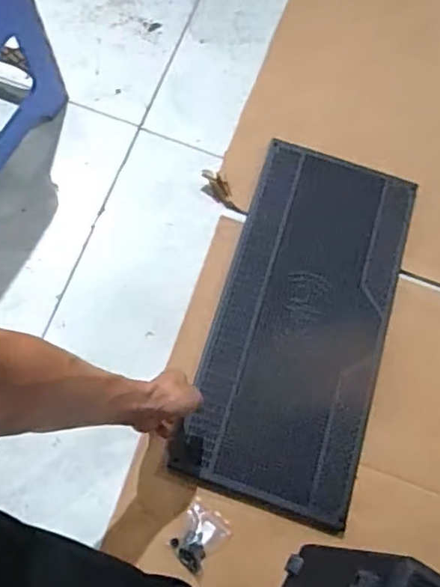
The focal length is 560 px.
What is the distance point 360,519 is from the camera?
2.412 ft

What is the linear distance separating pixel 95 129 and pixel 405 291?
1.732ft

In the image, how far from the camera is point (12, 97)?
0.862 m

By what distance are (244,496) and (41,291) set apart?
1.277 ft

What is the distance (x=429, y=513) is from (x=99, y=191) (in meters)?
0.628

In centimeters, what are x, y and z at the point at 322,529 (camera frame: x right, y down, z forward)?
(11.8, 29.5, 71.8)

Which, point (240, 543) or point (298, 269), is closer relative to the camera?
point (240, 543)

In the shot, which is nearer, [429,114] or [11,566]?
[11,566]

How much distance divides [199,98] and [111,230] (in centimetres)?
27.2

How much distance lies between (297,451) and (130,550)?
0.807 ft

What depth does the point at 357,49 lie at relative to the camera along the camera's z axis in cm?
106.0

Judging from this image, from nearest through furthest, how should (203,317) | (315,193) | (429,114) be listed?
(203,317) → (315,193) → (429,114)

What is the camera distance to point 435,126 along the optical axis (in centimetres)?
104.0

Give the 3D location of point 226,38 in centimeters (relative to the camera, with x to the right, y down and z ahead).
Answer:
(-0.2, -42.5, 99.0)

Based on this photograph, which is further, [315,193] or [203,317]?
[315,193]

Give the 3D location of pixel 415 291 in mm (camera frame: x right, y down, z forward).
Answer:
(270, 2, 884)

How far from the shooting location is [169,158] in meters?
0.888

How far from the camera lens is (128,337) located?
2.555ft

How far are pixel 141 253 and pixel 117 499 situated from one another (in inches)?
13.85

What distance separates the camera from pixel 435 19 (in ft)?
3.527

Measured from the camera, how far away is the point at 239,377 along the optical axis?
77.3cm

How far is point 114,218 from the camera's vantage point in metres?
0.842

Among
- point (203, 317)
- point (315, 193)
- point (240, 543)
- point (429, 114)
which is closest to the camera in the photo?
point (240, 543)
